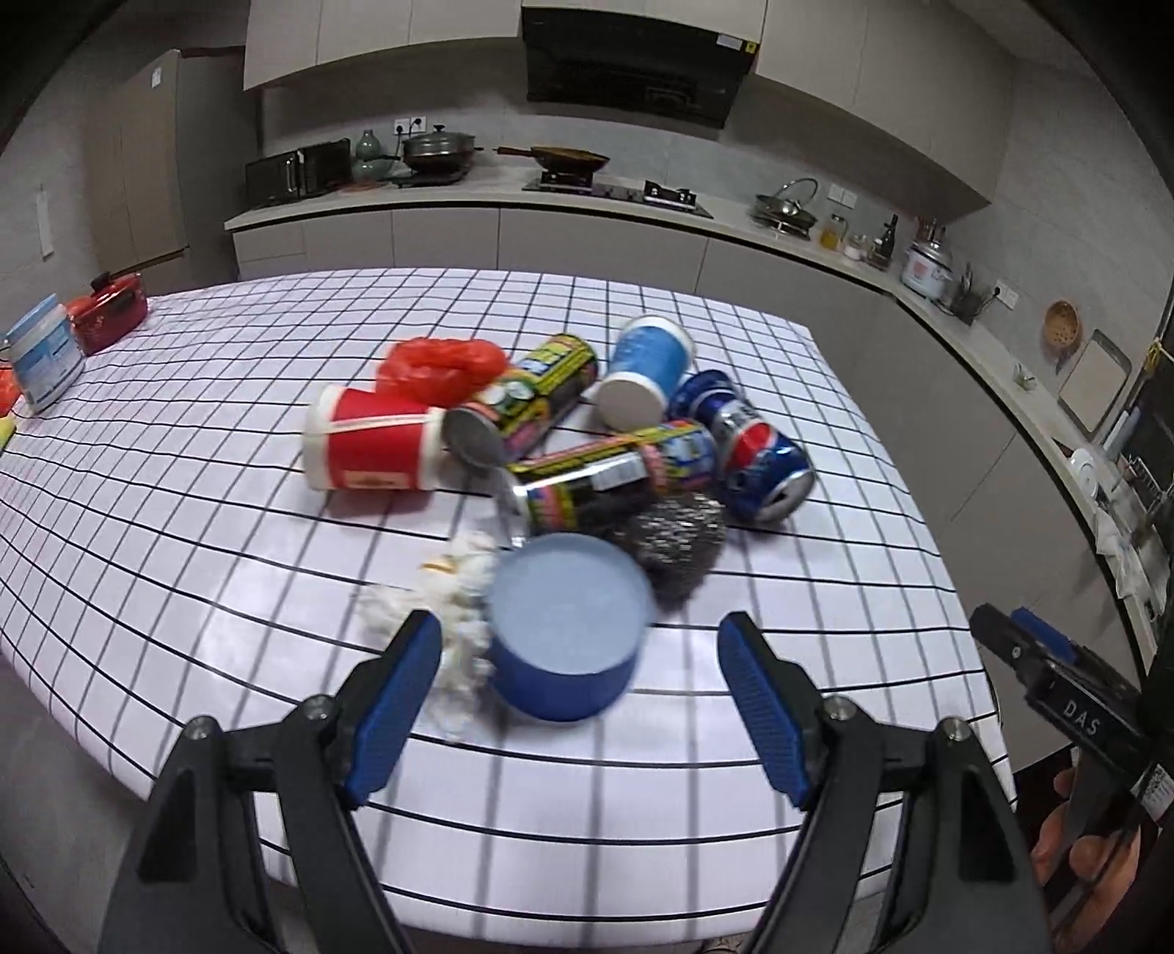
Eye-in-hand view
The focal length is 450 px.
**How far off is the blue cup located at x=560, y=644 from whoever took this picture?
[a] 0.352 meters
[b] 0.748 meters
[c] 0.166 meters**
[c] 0.166 meters

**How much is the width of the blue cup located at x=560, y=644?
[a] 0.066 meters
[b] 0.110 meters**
[a] 0.066 meters

